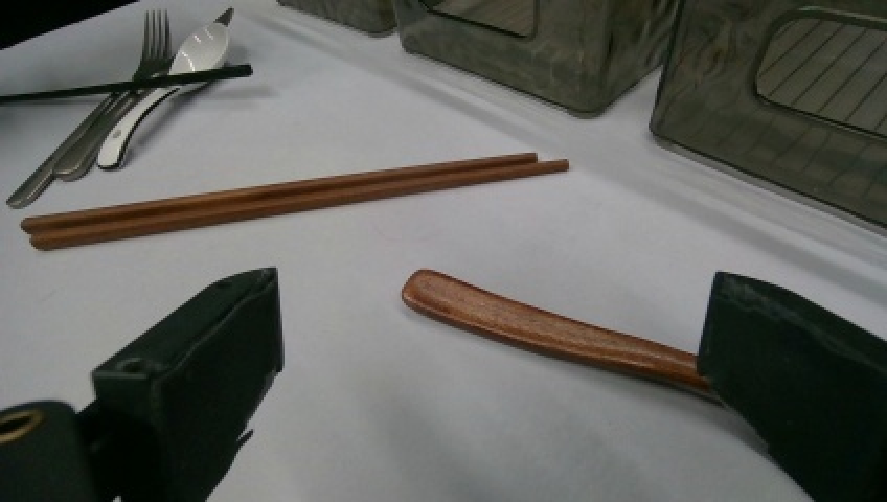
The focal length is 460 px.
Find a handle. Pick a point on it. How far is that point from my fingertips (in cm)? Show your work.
Where the fingertips would meet: at (478, 277), depth ≈ 11.2 cm
Handle: at (455, 302), depth ≈ 15.5 cm
Ahead = object depth − fingertip depth = 15.5 − 11.2 = 4.3 cm
Right of the fingertips ≈ -0.5 cm
Down from the fingertips ≈ 1.1 cm
Total distance = √(ahead² + right² + down²) = √(4.3² + (-0.5)² + 1.1²) = 4.5 cm
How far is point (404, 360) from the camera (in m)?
0.149
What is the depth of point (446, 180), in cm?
20.0
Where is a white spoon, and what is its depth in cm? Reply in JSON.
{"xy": [201, 55], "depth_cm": 31.1}
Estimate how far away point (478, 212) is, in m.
0.189
